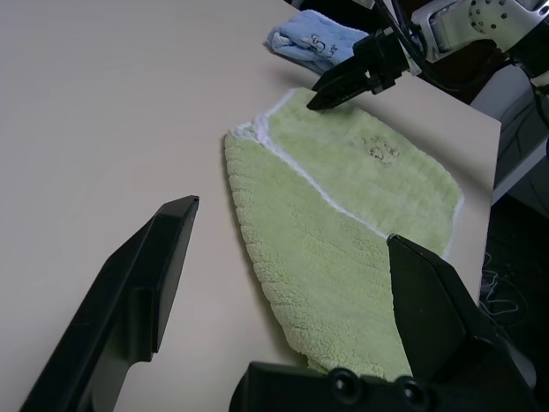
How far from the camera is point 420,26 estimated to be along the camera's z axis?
395 mm

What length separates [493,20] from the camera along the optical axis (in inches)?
14.15

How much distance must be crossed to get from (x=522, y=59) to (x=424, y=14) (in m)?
0.12

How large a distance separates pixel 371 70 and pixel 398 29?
0.165 ft

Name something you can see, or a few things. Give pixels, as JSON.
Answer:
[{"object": "towel", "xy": [345, 206]}]

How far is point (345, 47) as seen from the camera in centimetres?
54.4

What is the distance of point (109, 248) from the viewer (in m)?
0.25

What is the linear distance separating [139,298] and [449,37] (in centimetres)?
44.1

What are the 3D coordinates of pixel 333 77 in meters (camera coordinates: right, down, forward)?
(0.074, -0.162, 0.437)

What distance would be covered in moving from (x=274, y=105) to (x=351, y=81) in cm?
9.9

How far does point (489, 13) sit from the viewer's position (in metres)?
0.36

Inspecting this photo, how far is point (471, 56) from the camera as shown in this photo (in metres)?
0.81

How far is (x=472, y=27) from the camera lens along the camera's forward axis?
375mm

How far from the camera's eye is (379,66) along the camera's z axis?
16.17 inches

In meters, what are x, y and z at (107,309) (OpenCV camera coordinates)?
(-0.034, 0.021, 0.070)
